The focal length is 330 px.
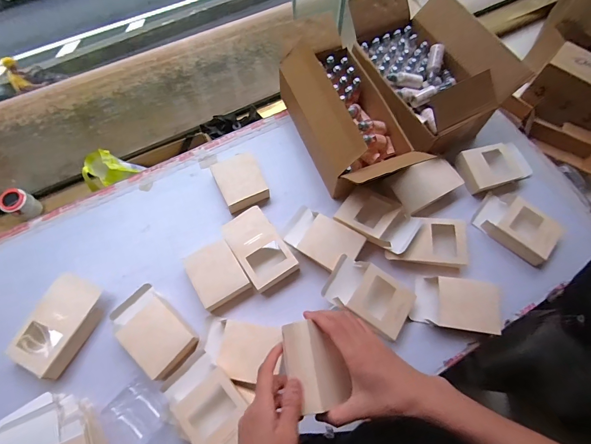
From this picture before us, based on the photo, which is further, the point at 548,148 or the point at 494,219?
the point at 548,148

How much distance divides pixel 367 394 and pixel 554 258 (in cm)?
54.6

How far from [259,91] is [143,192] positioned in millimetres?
1046

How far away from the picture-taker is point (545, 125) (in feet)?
4.990

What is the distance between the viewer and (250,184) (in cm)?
68.0

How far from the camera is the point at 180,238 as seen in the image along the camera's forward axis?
2.347ft

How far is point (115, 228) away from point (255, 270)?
0.309 m

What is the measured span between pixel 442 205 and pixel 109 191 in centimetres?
70.6

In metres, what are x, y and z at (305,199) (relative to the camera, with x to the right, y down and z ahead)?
(0.020, -0.047, 0.709)

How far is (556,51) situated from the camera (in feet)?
4.809

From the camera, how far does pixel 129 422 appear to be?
53.9 centimetres

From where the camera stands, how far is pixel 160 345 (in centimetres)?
56.2

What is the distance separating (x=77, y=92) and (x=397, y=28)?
152.4 cm

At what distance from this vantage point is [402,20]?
2.567 ft

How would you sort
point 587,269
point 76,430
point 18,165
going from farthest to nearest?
1. point 18,165
2. point 587,269
3. point 76,430

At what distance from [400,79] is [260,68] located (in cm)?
105.1

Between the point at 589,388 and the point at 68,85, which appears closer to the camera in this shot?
the point at 589,388

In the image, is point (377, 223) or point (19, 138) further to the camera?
point (19, 138)

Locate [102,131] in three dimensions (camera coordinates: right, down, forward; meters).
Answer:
(-0.909, -0.429, 1.576)

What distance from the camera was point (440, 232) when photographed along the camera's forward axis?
64.3 centimetres

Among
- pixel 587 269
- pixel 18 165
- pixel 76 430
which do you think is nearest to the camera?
pixel 76 430

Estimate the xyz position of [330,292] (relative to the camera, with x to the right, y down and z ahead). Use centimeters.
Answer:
(6.1, 12.5, 59.1)

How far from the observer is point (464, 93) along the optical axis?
0.719 m
